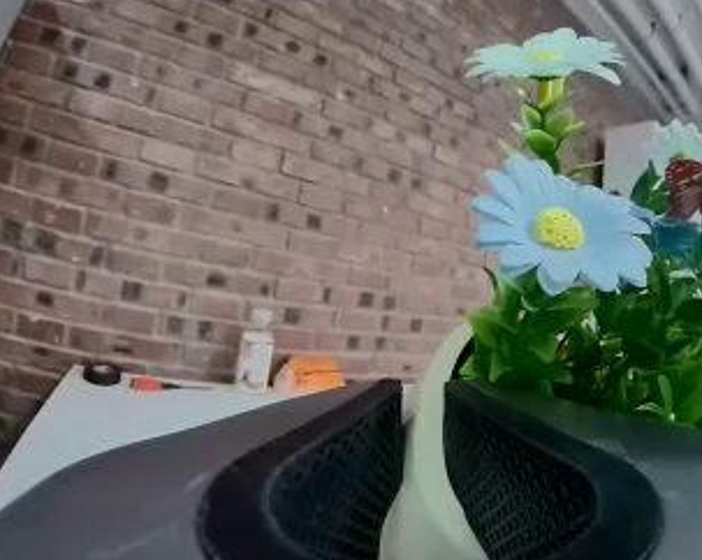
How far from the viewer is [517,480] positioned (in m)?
0.074

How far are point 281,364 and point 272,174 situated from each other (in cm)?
45.6

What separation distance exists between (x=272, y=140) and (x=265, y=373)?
52.4 centimetres

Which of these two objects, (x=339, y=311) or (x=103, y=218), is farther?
(x=339, y=311)

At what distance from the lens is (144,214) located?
2.297 feet

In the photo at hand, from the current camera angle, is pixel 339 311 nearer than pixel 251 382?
No

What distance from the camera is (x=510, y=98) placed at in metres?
1.088

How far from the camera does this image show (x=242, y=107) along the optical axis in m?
0.741

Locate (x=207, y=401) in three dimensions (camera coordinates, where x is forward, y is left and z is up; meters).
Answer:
(0.691, 0.284, -0.244)

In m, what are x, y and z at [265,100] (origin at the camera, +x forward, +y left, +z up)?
(0.759, 0.214, 0.414)

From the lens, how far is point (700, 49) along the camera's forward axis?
1.303 metres

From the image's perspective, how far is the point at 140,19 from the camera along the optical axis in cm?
60.6

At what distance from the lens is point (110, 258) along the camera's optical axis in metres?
0.684

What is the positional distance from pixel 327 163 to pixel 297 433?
2.745ft

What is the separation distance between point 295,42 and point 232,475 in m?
0.941

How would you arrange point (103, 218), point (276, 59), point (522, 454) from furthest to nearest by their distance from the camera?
point (276, 59), point (103, 218), point (522, 454)

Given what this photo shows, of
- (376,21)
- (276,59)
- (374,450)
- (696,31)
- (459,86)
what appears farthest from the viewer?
(696,31)

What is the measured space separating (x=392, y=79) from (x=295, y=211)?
47.3 centimetres

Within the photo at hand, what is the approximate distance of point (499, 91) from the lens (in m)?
1.060

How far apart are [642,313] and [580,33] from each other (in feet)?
6.496

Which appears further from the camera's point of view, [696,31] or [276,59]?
[696,31]

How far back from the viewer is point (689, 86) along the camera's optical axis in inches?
53.78

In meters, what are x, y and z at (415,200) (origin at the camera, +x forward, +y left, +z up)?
(0.973, -0.184, 0.227)
